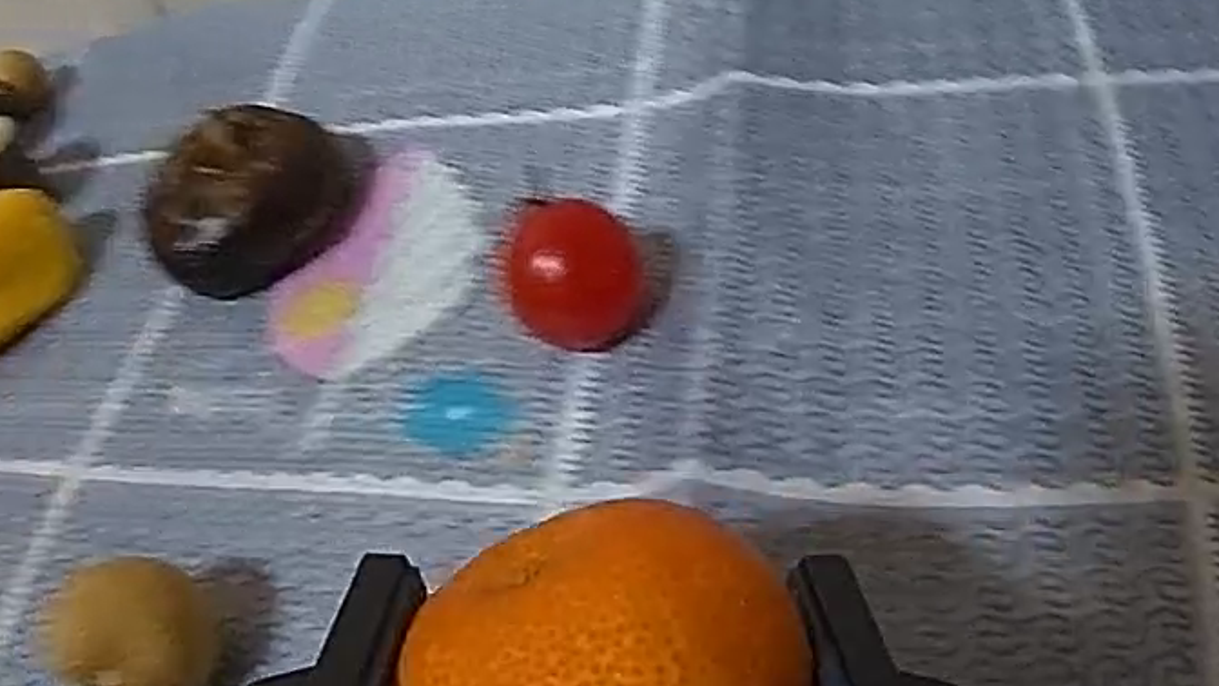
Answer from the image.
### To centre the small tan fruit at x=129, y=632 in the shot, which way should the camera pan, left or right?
left

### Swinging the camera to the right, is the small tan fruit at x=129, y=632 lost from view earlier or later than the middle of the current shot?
earlier

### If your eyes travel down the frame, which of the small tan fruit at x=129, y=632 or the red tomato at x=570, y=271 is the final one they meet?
the small tan fruit

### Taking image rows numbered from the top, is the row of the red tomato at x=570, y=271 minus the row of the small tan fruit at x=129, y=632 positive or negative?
negative

